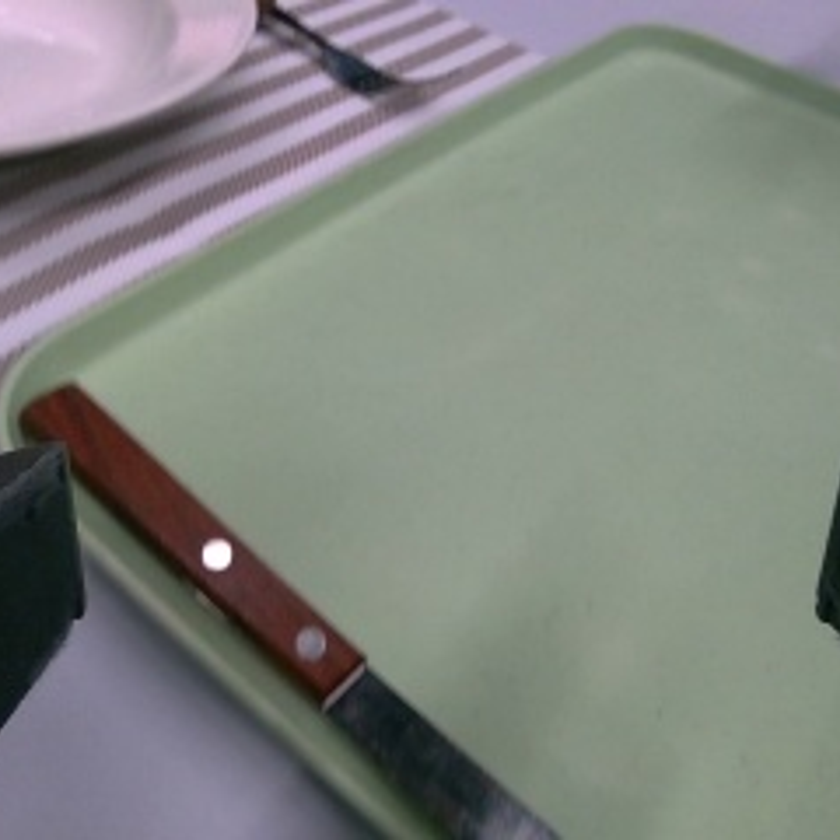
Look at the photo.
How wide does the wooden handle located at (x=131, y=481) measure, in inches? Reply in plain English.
It's about 0.5 in across.
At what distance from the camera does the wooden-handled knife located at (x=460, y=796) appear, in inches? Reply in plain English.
5.6 in, roughly.
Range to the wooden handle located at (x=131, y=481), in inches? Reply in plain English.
Depth: 6.7 in.
